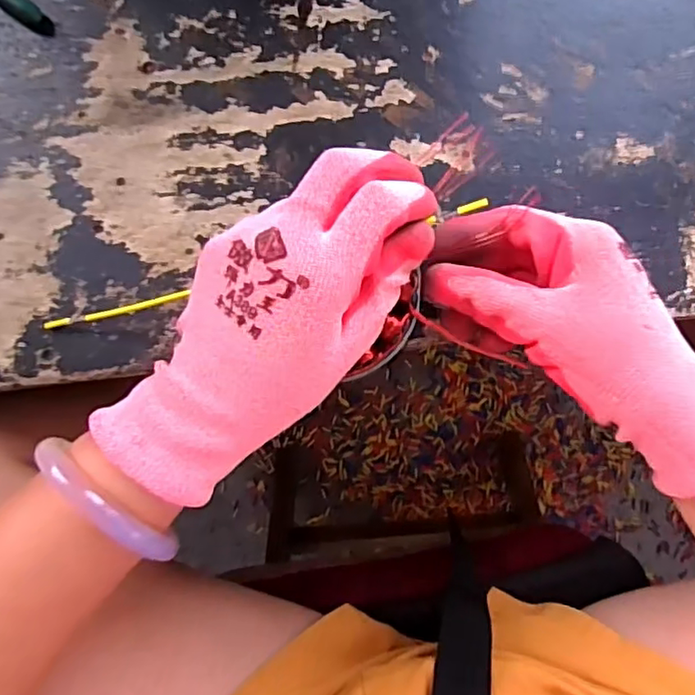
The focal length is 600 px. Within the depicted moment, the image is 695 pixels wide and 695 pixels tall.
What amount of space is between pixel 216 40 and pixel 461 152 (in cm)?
15.1

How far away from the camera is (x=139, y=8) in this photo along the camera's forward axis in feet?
1.080

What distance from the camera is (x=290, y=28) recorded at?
0.326 meters

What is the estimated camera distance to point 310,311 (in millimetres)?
225

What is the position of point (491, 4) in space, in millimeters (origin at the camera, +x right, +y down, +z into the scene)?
(83, -198, 320)

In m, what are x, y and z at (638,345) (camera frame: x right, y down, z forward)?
(0.114, -0.002, 0.227)

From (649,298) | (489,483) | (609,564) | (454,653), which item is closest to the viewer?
(649,298)

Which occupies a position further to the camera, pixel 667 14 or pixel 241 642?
pixel 241 642

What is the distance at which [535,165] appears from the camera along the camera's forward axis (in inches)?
12.34

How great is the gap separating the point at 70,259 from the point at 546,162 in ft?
0.853

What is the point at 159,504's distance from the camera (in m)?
0.245

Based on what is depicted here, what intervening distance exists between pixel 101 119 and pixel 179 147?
0.046 metres

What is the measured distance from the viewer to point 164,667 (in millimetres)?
367

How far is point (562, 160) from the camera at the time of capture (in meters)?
0.313

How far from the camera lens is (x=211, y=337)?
24.2 centimetres

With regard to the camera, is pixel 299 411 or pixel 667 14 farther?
pixel 667 14

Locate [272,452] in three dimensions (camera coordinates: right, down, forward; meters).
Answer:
(-0.100, 0.139, 0.868)

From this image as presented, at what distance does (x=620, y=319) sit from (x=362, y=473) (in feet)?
2.210

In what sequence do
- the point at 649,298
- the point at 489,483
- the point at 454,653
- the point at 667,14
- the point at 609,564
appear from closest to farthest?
the point at 649,298 → the point at 667,14 → the point at 454,653 → the point at 609,564 → the point at 489,483

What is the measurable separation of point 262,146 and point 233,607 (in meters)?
0.289

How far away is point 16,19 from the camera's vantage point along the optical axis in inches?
13.00

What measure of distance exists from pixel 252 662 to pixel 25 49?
0.379 meters

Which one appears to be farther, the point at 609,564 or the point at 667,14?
the point at 609,564
